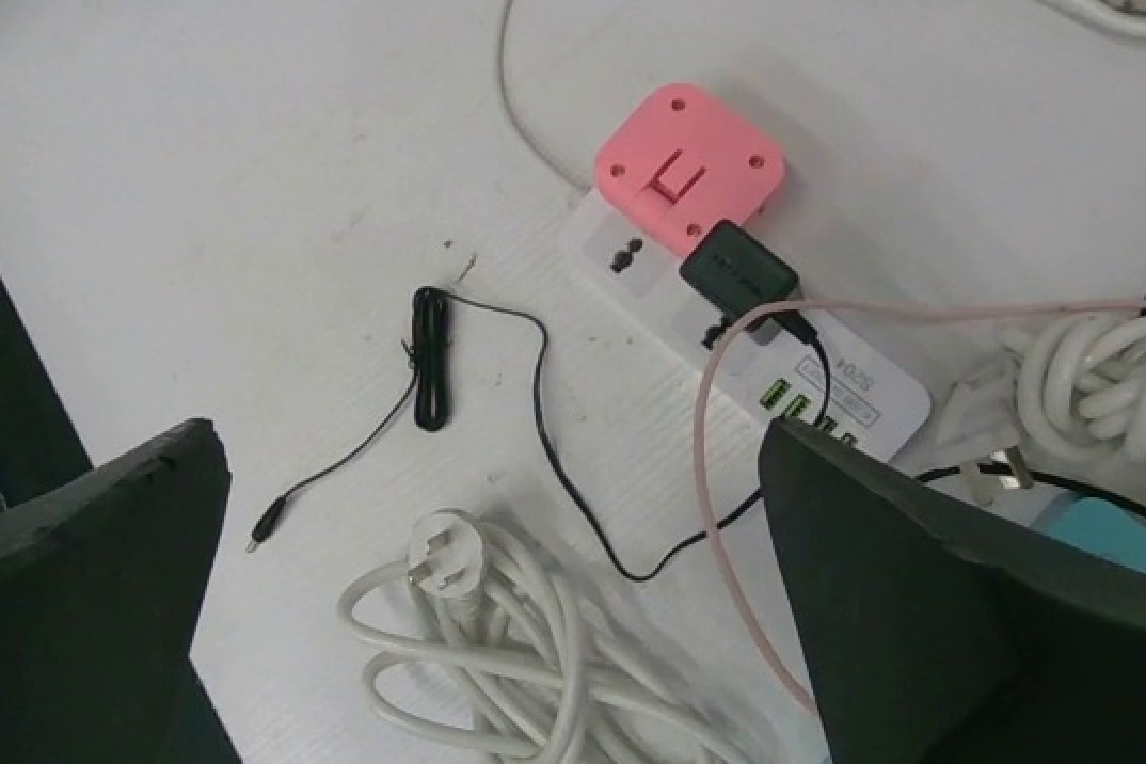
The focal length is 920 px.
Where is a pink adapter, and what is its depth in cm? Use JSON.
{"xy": [686, 163], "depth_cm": 35.8}
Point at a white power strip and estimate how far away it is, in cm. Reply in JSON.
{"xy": [769, 380], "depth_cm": 35.2}
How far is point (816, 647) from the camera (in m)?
0.126
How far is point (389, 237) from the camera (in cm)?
45.3
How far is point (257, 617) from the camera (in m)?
0.449
